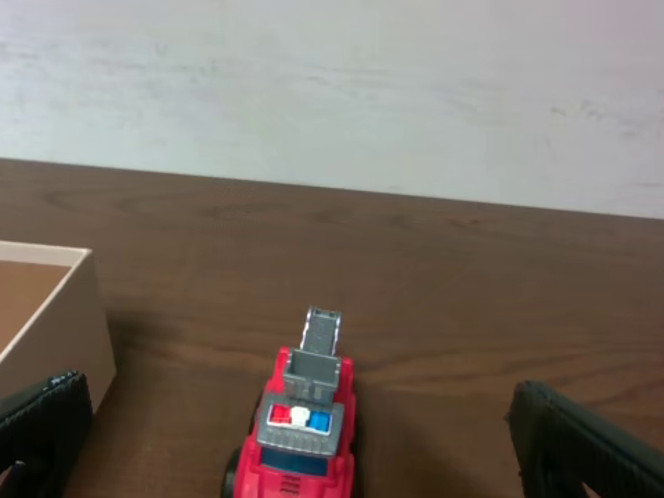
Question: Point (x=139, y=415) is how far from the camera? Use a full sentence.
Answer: In this image, the depth of point (x=139, y=415) is roughly 0.279m.

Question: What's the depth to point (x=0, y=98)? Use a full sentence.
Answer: The camera is separated from point (x=0, y=98) by 0.537m.

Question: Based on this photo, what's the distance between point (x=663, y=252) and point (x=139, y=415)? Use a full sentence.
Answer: A straight line from point (x=663, y=252) to point (x=139, y=415) would be 0.595m long.

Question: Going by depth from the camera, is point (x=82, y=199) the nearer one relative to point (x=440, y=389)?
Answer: no

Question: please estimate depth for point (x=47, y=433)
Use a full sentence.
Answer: Measured from the camera, point (x=47, y=433) is 0.078m away.

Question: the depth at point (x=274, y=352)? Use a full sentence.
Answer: The distance from the camera to point (x=274, y=352) comes out to 0.342m.

